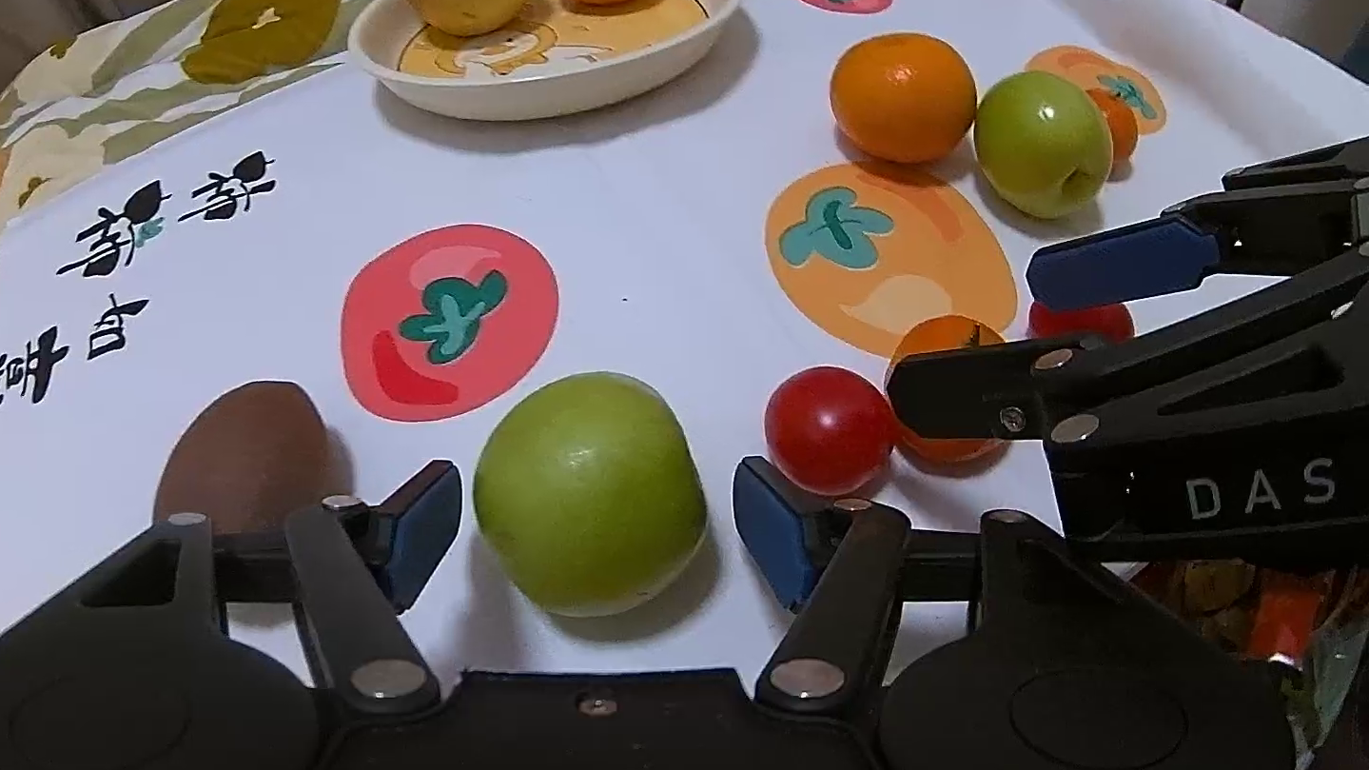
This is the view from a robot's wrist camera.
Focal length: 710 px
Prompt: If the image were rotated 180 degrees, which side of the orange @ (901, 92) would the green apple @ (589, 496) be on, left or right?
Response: right

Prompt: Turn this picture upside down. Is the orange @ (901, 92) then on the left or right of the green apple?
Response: left

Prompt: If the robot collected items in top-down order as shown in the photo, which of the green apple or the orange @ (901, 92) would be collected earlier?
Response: the orange

